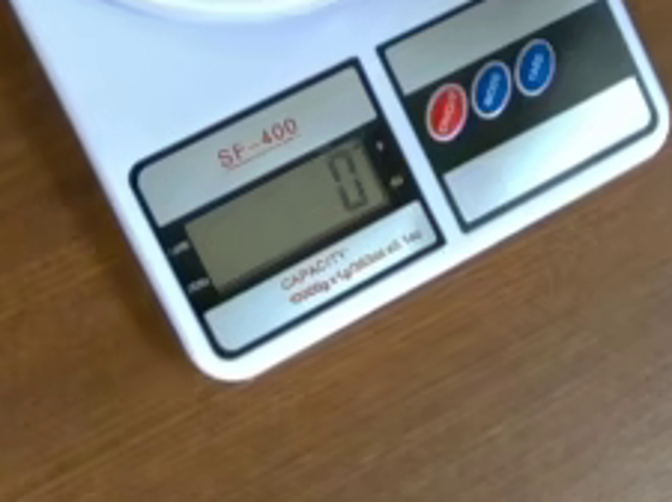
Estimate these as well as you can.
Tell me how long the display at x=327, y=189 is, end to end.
0.051 m or so.
